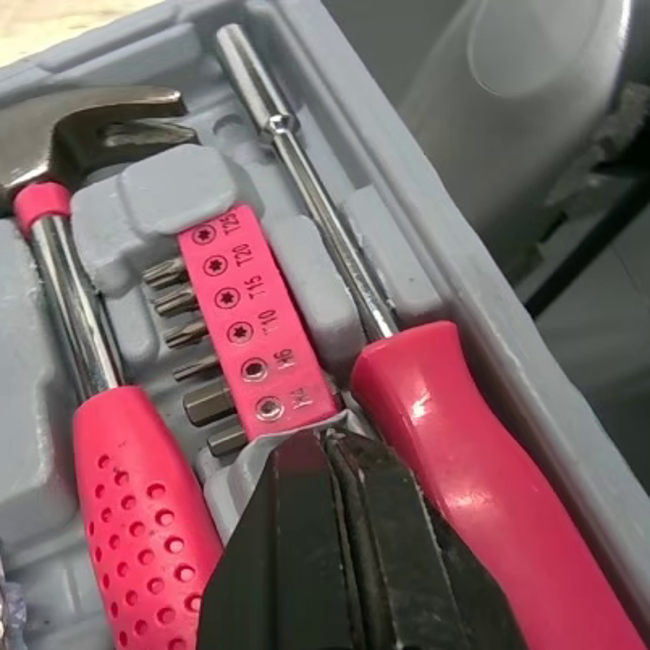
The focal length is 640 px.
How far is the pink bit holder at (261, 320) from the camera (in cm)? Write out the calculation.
Actual size ≈ 1.5 cm
Opposite edges: (211, 339), (294, 308)
Size in the image = sqrt((294 - 211)^2 + (339 - 308)^2) = 89 px
Distance from the camera = focal length * actual size / size in the image = 640 * 1.5 / 89 = 10.8 cm
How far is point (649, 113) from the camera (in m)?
0.23
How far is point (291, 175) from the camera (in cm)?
12.4
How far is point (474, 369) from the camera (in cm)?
10.7
